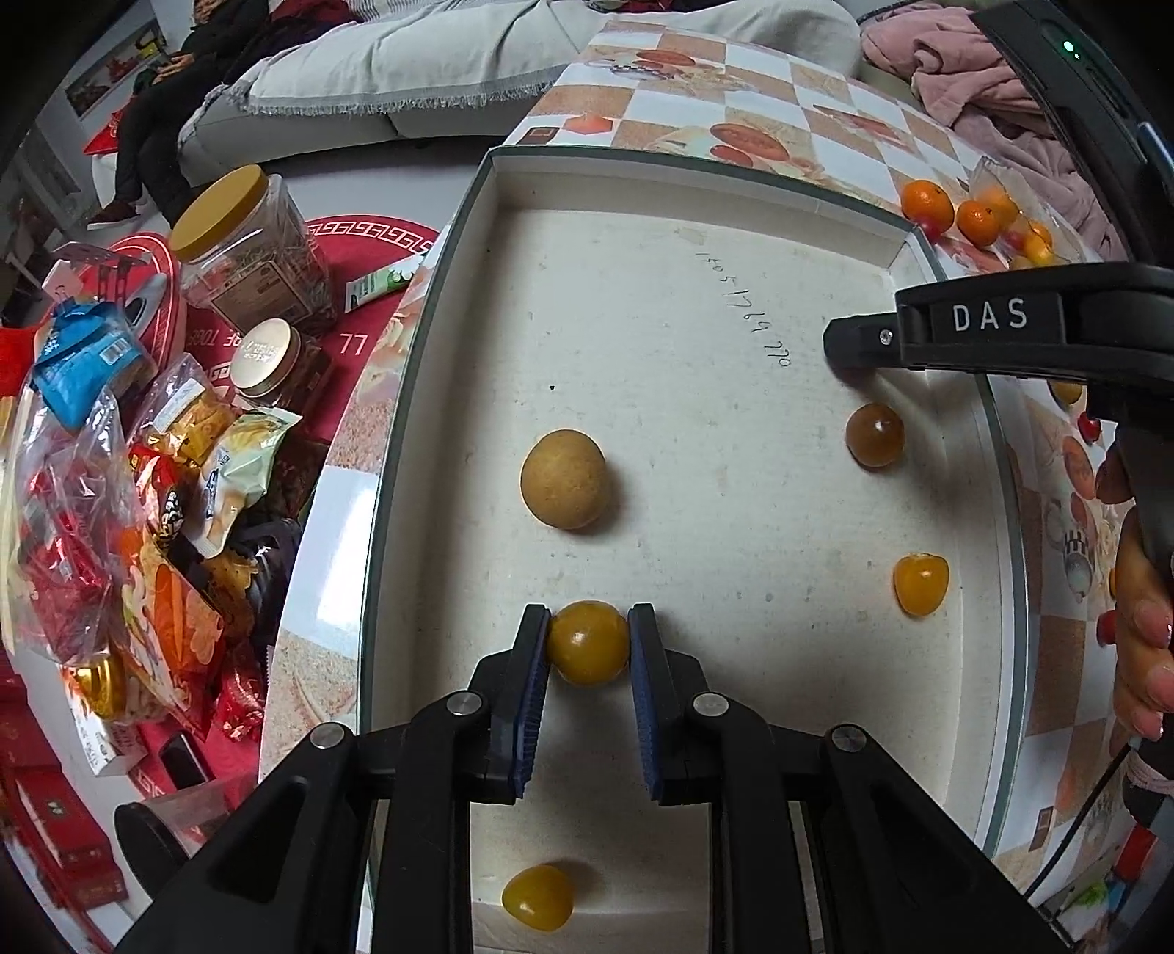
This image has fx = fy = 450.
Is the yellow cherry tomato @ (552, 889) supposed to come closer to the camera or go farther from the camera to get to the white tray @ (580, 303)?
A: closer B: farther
B
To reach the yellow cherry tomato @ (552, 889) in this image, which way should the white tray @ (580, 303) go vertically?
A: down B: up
A
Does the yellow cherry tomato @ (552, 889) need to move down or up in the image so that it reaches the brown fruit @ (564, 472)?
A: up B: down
A
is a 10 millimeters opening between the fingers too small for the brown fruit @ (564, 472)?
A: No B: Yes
B
